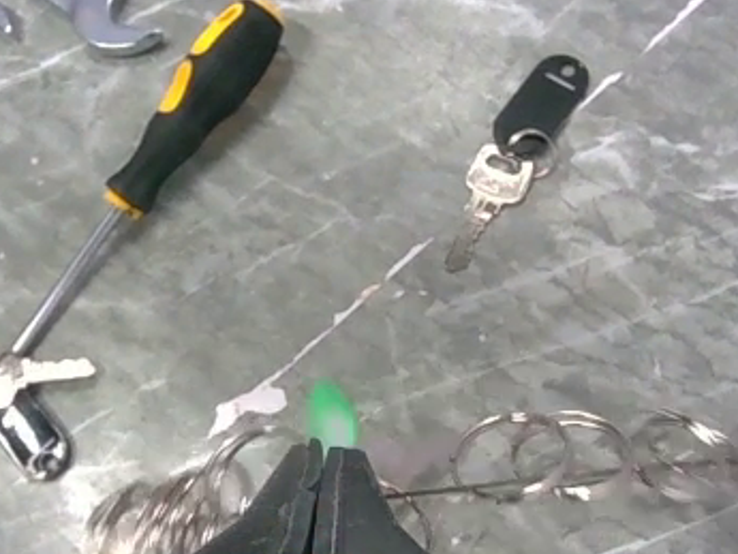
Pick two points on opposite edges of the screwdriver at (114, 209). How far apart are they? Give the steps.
Physical size ≈ 17.7 cm
Edge pixels: (9, 351), (270, 2)
Apparent size = √((270 − 9)² + (351 − 2)²) = 436 px
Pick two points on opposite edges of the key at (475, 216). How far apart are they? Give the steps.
Physical size ≈ 5.2 cm
Edge pixels: (445, 268), (512, 157)
Apparent size = √((512 − 445)² + (268 − 157)²) = 130 px
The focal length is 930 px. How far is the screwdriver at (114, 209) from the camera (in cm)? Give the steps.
Depth = focal length × physical size ÷ apparent size = 930 × 17.7 ÷ 436 = 37.8 cm
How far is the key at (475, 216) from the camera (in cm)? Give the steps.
Depth = focal length × physical size ÷ apparent size = 930 × 5.2 ÷ 130 = 37.2 cm
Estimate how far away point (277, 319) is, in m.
0.365
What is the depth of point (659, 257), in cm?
34.4
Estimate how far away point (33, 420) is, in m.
0.368
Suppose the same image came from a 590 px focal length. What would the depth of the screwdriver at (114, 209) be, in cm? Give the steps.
Depth = focal length × physical size ÷ apparent size = 590 × 17.7 ÷ 436 = 24.0 cm
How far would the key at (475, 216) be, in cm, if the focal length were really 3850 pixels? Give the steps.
Depth = focal length × physical size ÷ apparent size = 3850 × 5.2 ÷ 130 = 154.0 cm
